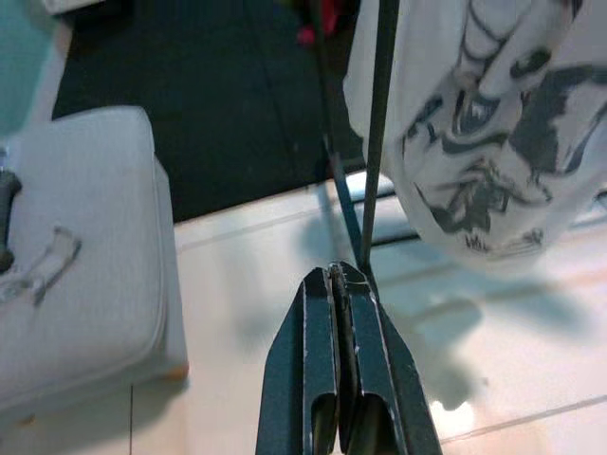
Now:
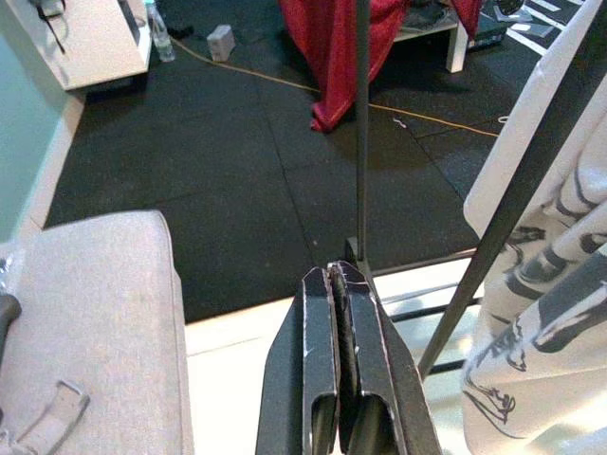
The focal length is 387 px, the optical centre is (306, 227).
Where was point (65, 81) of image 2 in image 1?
[50, 4]
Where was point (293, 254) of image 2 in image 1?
[276, 157]
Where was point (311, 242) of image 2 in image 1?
[292, 147]
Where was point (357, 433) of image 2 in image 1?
on the gripper
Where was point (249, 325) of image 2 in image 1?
[235, 219]
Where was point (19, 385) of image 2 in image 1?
[25, 236]
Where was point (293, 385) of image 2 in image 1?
on the gripper
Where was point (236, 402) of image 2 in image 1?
[223, 281]
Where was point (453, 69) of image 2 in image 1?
out of view
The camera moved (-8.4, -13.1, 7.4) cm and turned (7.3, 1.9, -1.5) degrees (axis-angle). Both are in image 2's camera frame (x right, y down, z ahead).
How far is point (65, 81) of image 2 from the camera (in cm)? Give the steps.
In image 1: (50, 4)
Lens distortion: small
Corrected for the turn = (50, 4) rotated by (-7.3, -1.9, 1.5) degrees = (53, 55)
Parallax in y = 55 - 81 = -26 px
Pixels from centre = 55 - 227 = -172 px
Depth = (focal length * move down - pixels from centre * move ahead) / parallax = (387 * (-13.1) - (-172) * 7.4) / (-26) = (-5069.7 - (-1272.8)) / (-26) = -3796.9 / (-26) = 146.0 cm
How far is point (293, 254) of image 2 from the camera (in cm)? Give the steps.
In image 1: (276, 157)
Lens distortion: small
Corrected for the turn = (276, 157) rotated by (-7.3, -1.9, 1.5) degrees = (265, 206)
Parallax in y = 206 - 254 = -48 px
Pixels from centre = 206 - 227 = -21 px
Depth = (focal length * move down - pixels from centre * move ahead) / parallax = (387 * (-13.1) - (-21) * 7.4) / (-48) = (-5069.7 - (-155.4)) / (-48) = -4914.3 / (-48) = 102.4 cm
